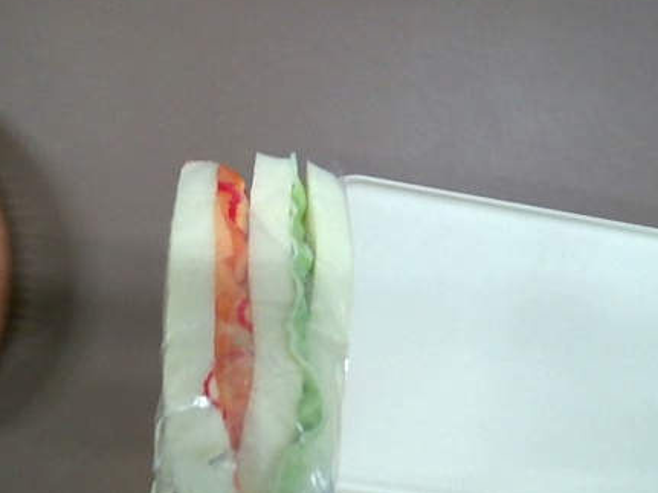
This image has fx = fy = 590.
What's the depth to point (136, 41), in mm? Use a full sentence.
The z-distance from the camera to point (136, 41) is 451 mm.
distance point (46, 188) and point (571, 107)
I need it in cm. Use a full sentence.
The real-world distance between point (46, 188) and point (571, 107) is approximately 41.2 cm.
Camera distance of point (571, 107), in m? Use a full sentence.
Point (571, 107) has a depth from the camera of 0.467 m.
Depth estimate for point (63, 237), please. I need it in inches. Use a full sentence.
From where the picture was taken, point (63, 237) is about 18.1 in away.
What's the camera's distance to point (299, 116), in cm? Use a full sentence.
The distance between the lens and point (299, 116) is 46.1 cm.
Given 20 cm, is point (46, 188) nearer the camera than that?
No
